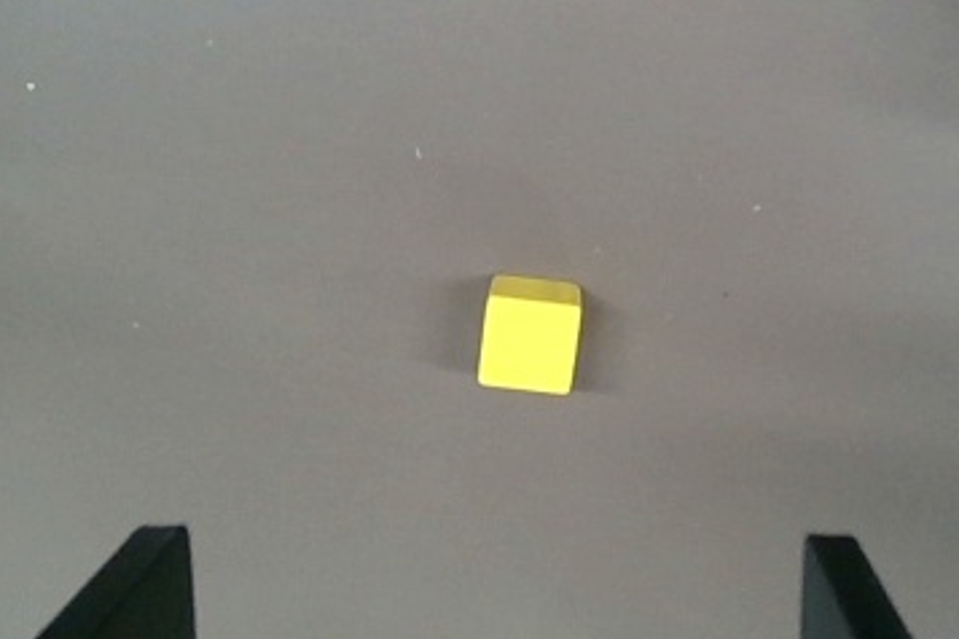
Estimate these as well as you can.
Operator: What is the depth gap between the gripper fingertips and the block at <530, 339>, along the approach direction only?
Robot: 0.375 m.
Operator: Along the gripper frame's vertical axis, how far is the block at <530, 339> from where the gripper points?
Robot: 0.067 m down.
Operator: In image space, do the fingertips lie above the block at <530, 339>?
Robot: No.
